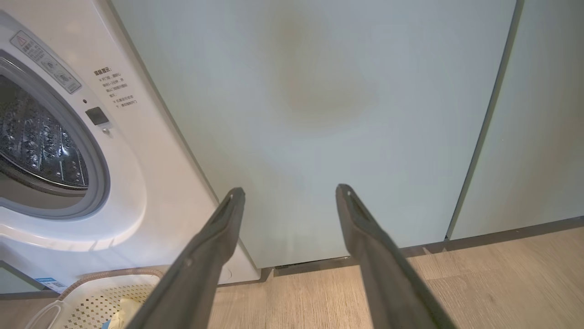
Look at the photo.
From the viewpoint of this photo, pixel (500,267) is 48.9cm away.
From the viewpoint of this photo, pixel (126,138) is 30.0cm away.
The real-world distance between pixel (135,37) and pixel (500,267) is approximately 79.5cm.
